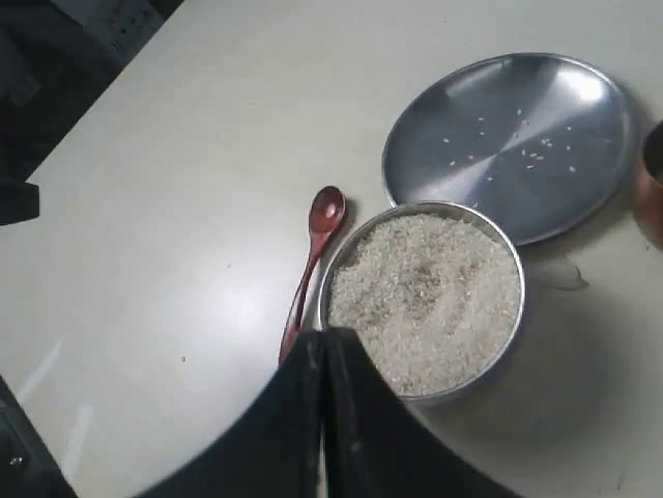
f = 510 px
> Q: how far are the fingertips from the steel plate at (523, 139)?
About 36.9 cm from the steel plate.
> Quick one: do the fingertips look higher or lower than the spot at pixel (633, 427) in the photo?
In the photo, the fingertips appear higher than the spot at pixel (633, 427).
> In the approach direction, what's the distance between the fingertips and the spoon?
The spoon: 34.5 cm.
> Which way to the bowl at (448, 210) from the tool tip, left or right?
Right, judging by the image.
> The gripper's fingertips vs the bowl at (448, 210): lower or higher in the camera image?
The gripper's fingertips are lower in the camera image.
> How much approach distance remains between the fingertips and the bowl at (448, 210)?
23.7 cm along the approach axis.
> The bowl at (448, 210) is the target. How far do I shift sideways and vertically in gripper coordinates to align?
You'd move 8.6 cm right and 4.1 cm down.
